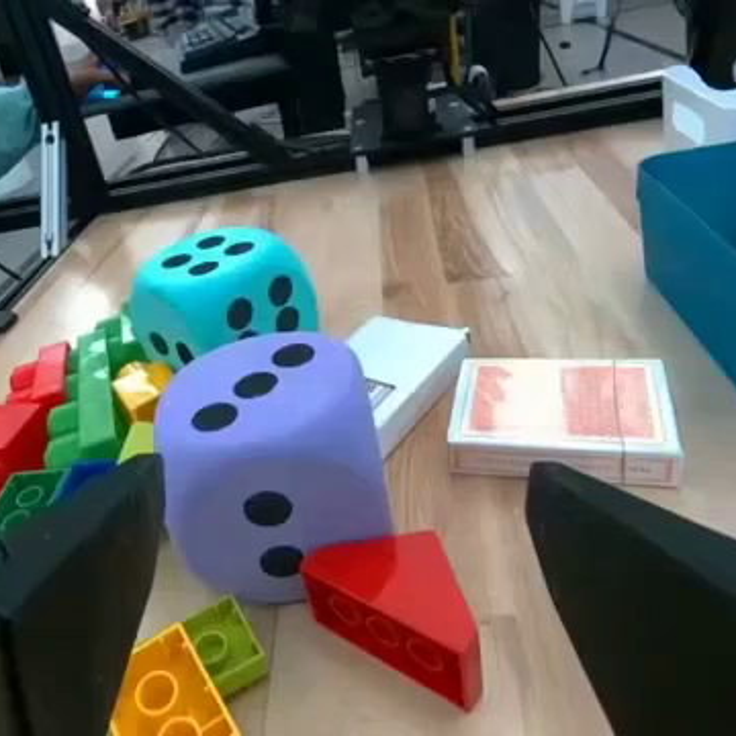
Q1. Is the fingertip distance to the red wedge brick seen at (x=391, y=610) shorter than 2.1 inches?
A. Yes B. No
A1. B. No

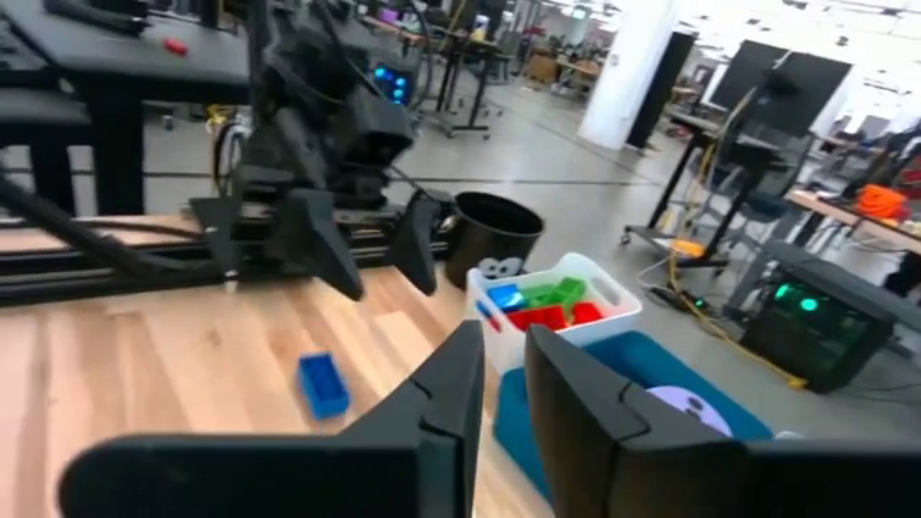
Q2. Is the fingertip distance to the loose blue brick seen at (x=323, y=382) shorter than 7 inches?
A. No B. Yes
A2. A. No

